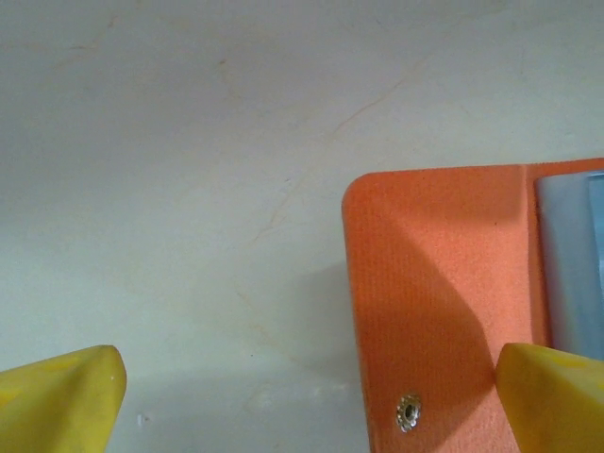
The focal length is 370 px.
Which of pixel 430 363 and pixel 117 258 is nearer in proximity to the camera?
pixel 430 363

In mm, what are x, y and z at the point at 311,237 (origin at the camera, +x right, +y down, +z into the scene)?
(3, 4, 124)

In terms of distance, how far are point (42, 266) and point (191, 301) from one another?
0.058 meters

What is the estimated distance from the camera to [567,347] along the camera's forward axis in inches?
4.28

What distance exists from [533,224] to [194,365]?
12.0cm

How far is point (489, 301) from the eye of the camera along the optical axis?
97 millimetres

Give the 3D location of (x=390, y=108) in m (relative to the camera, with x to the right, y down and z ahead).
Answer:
(0.028, -0.038, 0.118)

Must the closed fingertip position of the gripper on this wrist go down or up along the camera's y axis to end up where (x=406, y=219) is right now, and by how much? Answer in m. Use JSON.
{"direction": "up", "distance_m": 0.036}

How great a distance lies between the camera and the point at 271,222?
12.5 centimetres

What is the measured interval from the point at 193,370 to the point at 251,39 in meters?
0.116

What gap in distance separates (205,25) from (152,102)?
32 mm

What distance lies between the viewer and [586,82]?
11.1 cm

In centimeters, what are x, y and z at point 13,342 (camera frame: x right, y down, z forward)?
(-10.9, 4.4, 13.9)

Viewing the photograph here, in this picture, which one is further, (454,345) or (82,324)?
(82,324)

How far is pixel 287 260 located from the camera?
0.410ft

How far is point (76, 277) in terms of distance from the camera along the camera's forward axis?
0.134 m

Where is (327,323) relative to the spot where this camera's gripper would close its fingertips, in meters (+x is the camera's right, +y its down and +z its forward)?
(0.007, -0.002, 0.031)

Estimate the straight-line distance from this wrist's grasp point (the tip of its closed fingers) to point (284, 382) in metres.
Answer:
0.040

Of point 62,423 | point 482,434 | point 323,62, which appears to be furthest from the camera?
point 323,62

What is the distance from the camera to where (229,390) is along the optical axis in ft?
0.427

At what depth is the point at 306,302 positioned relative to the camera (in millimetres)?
125

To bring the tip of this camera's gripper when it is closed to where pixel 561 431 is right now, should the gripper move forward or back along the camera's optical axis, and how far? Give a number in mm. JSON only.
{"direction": "back", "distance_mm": 22}

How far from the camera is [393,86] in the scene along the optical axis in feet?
0.386

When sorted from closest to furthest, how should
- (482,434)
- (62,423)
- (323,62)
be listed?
(62,423), (482,434), (323,62)

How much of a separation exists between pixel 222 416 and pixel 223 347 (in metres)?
0.025
